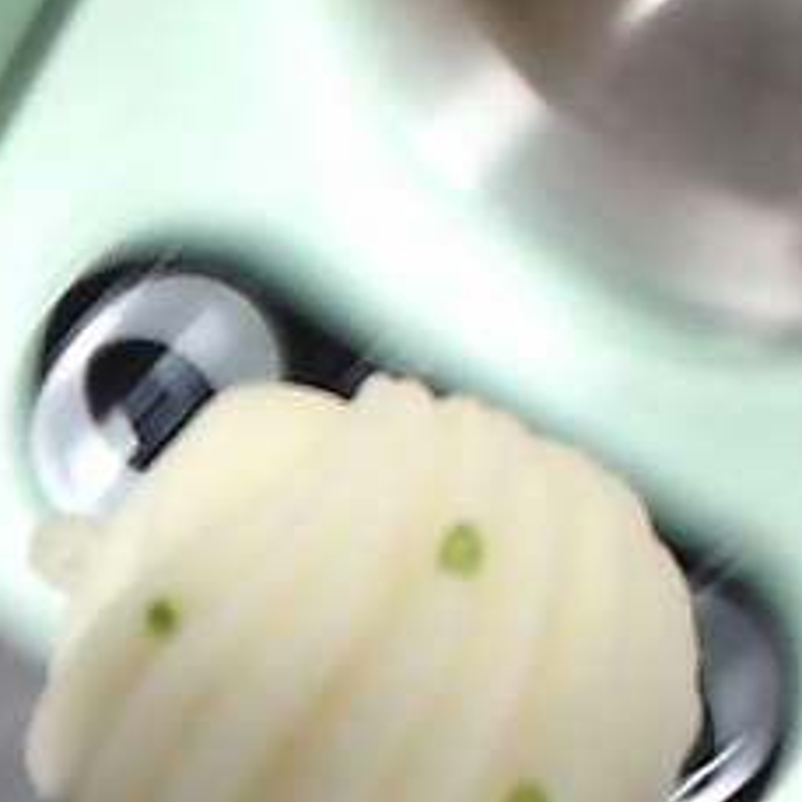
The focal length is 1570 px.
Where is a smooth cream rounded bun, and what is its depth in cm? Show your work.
Position in the image: (369, 716)
Edge pixels: (45, 794), (678, 759)
Apparent size = sqrt((678 - 45)^2 + (794 - 759)^2) = 634 px
Physical size ≈ 4.3 cm
Distance = focal length * physical size / apparent size = 1570 * 4.3 / 634 = 10.6 cm
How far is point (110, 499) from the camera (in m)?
0.231
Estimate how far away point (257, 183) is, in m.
0.244
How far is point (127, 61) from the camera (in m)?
0.244
